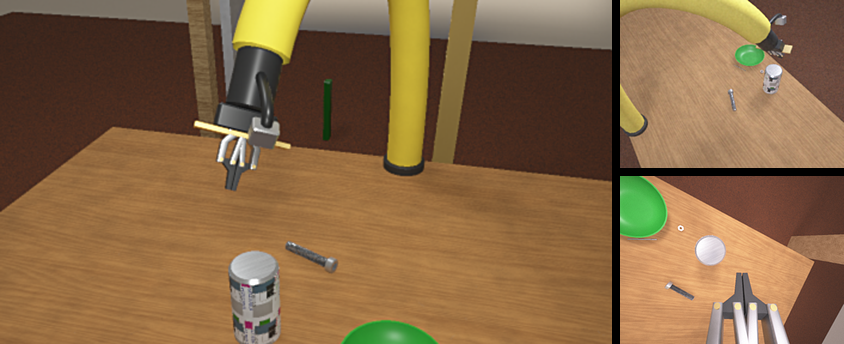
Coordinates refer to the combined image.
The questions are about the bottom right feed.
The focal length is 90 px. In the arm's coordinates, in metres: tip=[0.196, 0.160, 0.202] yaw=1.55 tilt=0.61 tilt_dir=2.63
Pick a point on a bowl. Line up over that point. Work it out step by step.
Bowl: at (640, 207)
Spot straight below the gripper: (722, 258)
Offset right in the image ≈ -0.186 m
Offset up in the image ≈ 0.116 m
Image right, in the arm's axes = (cos(yaw), sin(yaw)) = (cos(1.55), sin(1.55)) = (0.021, 1.000)
Image up, in the arm's axes = (-sin(yaw), cos(yaw)) = (-1.000, 0.021)
Move = offset right × image right + offset up × image up = -0.186 × (0.021, 1.000) + 0.116 × (-1.000, 0.021) = (-0.120, -0.184) m
New position = tip + move = (0.196, 0.160) + (-0.120, -0.184) = (0.076, -0.024) m
Distance to move = √((-0.120)² + (-0.184)²) = 0.220 m
Lined up before the move (within 0.02 m)? 0.220 ≥ 0.02, so no
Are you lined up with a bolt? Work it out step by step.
Bolt: at (679, 291)
Spot straight below the gripper: (722, 258)
Offset right in the image ≈ -0.120 m
Offset up in the image ≈ -0.124 m
Image right, in the arm's axes = (cos(yaw), sin(yaw)) = (cos(1.55), sin(1.55)) = (0.021, 1.000)
Image up, in the arm's axes = (-sin(yaw), cos(yaw)) = (-1.000, 0.021)
Move = offset right × image right + offset up × image up = -0.120 × (0.021, 1.000) + (-0.124) × (-1.000, 0.021) = (0.121, -0.123) m
New position = tip + move = (0.196, 0.160) + (0.121, -0.123) = (0.317, 0.037) m
Distance to move = √(0.121² + (-0.123)²) = 0.173 m
Lined up (within 0.02 m)? 0.173 ≥ 0.02, so no
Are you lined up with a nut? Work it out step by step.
Nut: at (679, 228)
Spot straight below the gripper: (722, 258)
Offset right in the image ≈ -0.103 m
Offset up in the image ≈ 0.071 m
Image right, in the arm's axes = (cos(yaw), sin(yaw)) = (cos(1.55), sin(1.55)) = (0.021, 1.000)
Image up, in the arm's axes = (-sin(yaw), cos(yaw)) = (-1.000, 0.021)
Move = offset right × image right + offset up × image up = -0.103 × (0.021, 1.000) + 0.071 × (-1.000, 0.021) = (-0.073, -0.102) m
New position = tip + move = (0.196, 0.160) + (-0.073, -0.102) = (0.123, 0.058) m
Distance to move = √((-0.073)² + (-0.102)²) = 0.125 m
Lined up (within 0.02 m)? 0.125 ≥ 0.02, so no
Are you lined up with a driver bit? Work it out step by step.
Driver bit: at (642, 239)
Spot straight below the gripper: (722, 258)
Offset right in the image ≈ -0.197 m
Offset up in the image ≈ 0.038 m
Image right, in the arm's axes = (cos(yaw), sin(yaw)) = (cos(1.55), sin(1.55)) = (0.021, 1.000)
Image up, in the arm's axes = (-sin(yaw), cos(yaw)) = (-1.000, 0.021)
Move = offset right × image right + offset up × image up = -0.197 × (0.021, 1.000) + 0.038 × (-1.000, 0.021) = (-0.042, -0.196) m
New position = tip + move = (0.196, 0.160) + (-0.042, -0.196) = (0.154, -0.036) m
Distance to move = √((-0.042)² + (-0.196)²) = 0.200 m
Lined up (within 0.02 m)? 0.200 ≥ 0.02, so no
